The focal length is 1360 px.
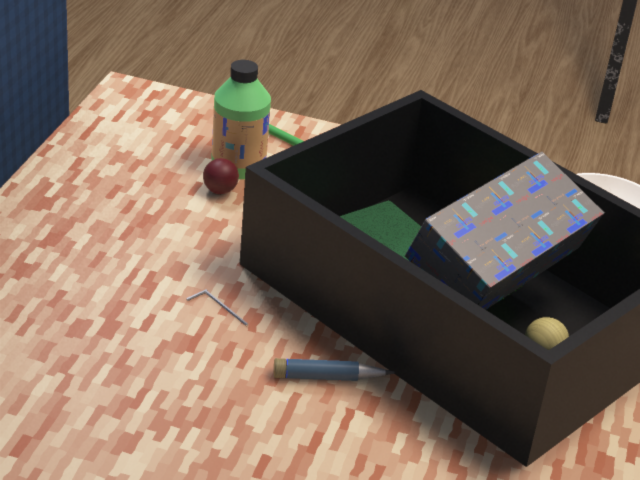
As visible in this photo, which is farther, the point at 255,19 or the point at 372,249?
the point at 255,19

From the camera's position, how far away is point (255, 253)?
1383 mm

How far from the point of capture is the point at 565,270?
1424 mm

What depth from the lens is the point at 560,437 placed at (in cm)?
122.9

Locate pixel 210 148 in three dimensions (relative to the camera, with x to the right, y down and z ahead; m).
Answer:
(-0.128, -0.107, 1.589)

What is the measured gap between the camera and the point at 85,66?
3.35 metres

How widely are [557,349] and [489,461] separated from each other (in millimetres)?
128

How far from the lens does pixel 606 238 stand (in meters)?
1.37

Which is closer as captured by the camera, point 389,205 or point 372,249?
point 372,249

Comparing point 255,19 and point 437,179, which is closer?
point 437,179

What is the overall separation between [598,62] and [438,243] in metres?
2.48

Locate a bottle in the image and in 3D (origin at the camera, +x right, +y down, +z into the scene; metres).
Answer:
[241, 117], at (-0.086, -0.134, 1.493)

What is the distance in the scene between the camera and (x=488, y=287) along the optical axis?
1.23m

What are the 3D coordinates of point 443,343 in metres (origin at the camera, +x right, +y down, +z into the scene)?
(0.111, 0.093, 1.224)

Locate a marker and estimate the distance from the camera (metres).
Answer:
(325, 369), 1.264 metres

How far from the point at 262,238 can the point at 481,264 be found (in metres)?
0.24

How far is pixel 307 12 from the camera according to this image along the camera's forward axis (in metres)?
3.69

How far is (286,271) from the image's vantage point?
135.6 cm

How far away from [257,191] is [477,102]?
209.9 cm
